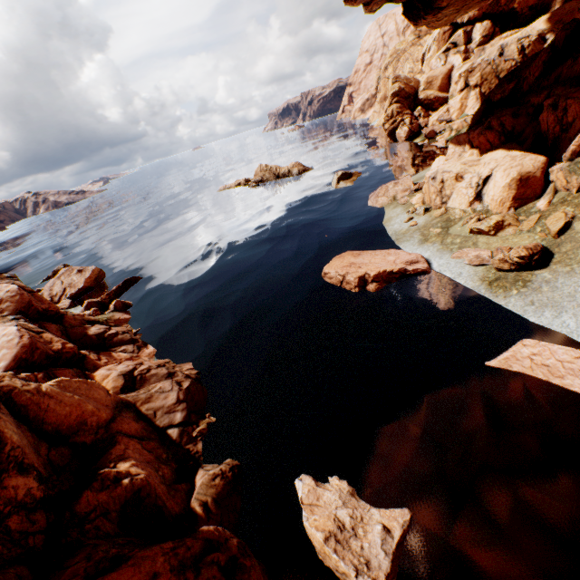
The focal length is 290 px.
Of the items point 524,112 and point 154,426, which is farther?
point 524,112

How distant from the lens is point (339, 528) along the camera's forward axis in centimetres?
628

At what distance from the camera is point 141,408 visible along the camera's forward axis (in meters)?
10.0

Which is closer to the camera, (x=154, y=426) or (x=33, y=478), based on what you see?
(x=33, y=478)

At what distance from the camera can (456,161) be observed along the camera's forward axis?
17781mm

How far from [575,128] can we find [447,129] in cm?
2922

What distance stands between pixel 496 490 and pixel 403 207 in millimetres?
17953

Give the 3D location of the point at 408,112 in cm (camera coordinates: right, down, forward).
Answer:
(1689, -2530, 4141)

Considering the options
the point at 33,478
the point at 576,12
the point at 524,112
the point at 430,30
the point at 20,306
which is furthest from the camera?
the point at 576,12

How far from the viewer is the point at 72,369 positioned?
10.4 meters

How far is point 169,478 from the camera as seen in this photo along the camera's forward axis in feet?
25.9

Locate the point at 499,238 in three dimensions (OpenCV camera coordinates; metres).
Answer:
(9.37, -2.29, 12.95)

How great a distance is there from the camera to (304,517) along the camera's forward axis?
6574 millimetres

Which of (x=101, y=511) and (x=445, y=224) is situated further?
(x=445, y=224)

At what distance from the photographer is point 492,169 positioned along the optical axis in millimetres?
14109

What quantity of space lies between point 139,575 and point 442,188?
64.4 ft

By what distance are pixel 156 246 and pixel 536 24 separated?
50608 millimetres

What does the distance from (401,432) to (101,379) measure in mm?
10406

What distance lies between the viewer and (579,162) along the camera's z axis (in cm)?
1145

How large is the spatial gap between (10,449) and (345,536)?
264 inches

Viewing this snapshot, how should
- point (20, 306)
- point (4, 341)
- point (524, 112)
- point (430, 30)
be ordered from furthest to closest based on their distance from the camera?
point (430, 30) → point (524, 112) → point (20, 306) → point (4, 341)

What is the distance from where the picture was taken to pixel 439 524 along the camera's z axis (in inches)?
247

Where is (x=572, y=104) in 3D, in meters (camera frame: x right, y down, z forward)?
(11.63, -7.63, 11.95)
